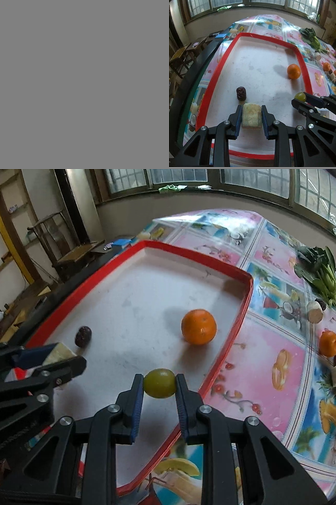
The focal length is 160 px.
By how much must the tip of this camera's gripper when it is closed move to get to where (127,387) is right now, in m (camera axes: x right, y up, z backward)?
(-0.030, -0.009, -0.012)

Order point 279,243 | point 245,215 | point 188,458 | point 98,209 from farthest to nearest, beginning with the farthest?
point 98,209 → point 245,215 → point 279,243 → point 188,458

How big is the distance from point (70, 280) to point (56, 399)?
0.832 ft

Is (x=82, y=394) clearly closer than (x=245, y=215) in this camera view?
Yes

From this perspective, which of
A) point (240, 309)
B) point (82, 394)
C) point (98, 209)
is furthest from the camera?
point (98, 209)

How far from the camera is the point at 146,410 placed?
0.128 meters

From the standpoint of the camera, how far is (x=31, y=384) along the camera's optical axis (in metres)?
0.067

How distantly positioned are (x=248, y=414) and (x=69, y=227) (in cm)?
184.2

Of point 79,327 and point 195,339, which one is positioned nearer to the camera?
point 195,339

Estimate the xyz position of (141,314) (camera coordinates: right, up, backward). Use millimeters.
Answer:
(-31, 26, -186)

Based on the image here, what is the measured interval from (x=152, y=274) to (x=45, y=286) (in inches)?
58.80

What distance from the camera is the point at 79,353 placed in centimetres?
16.2

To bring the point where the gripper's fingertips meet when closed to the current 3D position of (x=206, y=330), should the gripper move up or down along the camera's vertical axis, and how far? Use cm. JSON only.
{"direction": "up", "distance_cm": 4.5}

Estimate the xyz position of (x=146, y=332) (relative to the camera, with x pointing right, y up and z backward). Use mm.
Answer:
(-24, 5, -172)

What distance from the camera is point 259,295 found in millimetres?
202

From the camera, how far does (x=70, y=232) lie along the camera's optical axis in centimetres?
112.1

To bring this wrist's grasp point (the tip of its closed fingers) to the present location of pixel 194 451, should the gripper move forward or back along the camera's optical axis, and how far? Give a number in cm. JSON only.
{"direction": "back", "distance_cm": 2.2}

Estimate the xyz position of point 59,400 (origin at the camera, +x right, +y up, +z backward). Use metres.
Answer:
(-0.115, -0.069, -0.132)

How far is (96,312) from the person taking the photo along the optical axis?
0.635 feet

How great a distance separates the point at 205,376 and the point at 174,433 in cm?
6.3

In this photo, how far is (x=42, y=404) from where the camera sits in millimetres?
60

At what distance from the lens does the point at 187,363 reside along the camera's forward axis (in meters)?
0.151

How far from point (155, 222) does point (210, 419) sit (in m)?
0.365

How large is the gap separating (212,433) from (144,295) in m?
0.181

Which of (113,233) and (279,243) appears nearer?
(279,243)

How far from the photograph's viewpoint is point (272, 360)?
0.146 metres

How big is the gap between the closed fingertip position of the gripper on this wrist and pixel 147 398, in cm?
2.1
